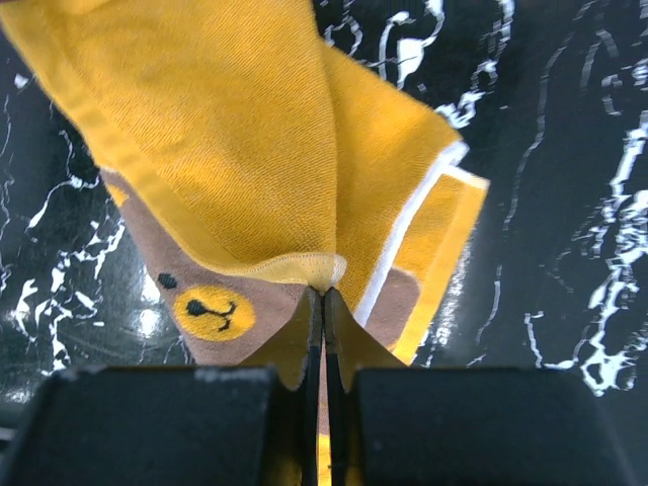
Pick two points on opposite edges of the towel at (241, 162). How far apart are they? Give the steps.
Real span ≈ 15.5 cm
Edge pixels: (128, 228), (381, 81)
Span in pixels = √((381 - 128)² + (228 - 81)²) = 293 px
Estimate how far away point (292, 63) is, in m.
0.180
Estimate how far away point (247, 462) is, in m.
0.031
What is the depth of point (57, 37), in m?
0.170
